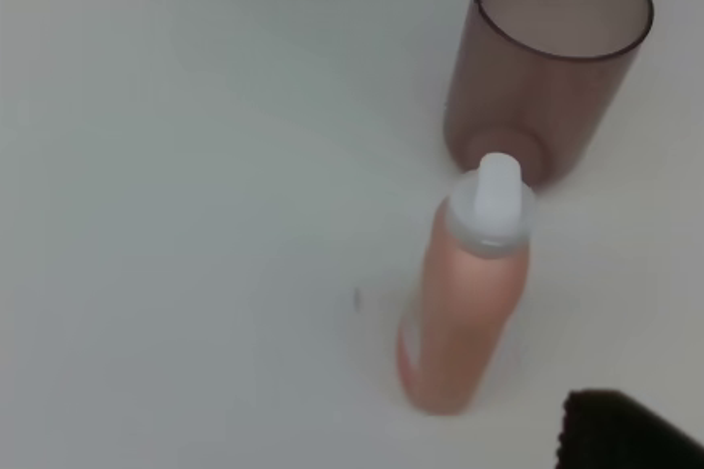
The depth at the mauve cup located at 546,53 is three hundred seventy-five millimetres.
The depth at the pink white-capped bottle located at 464,313 is three hundred thirty-four millimetres.
The width across the pink white-capped bottle located at 464,313 works out to thirty-four millimetres.
The pink white-capped bottle located at 464,313 and the mauve cup located at 546,53 are one hundred ten millimetres apart.
